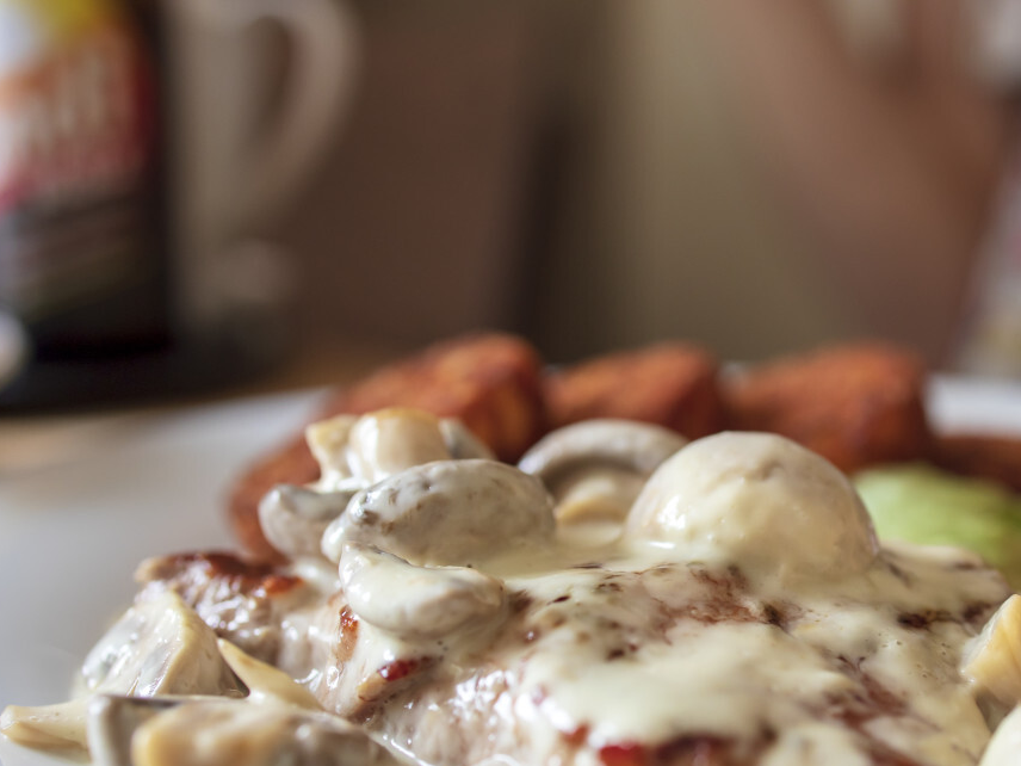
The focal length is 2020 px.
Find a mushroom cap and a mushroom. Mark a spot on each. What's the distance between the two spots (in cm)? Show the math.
Mushroom cap: at (757, 507), depth ≈ 29.3 cm
Mushroom: at (226, 760), depth ≈ 25.3 cm
Gap in the image plane ≈ 7.4 cm
Depth gap = 29.3 - 25.3 = 4.0 cm
Distance = sqrt(gap in the image plane^2 + depth gap^2) = sqrt(7.4^2 + 4.0^2) = 8.4 cm
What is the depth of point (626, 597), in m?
0.28
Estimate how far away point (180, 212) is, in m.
0.52
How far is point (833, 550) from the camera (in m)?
0.29
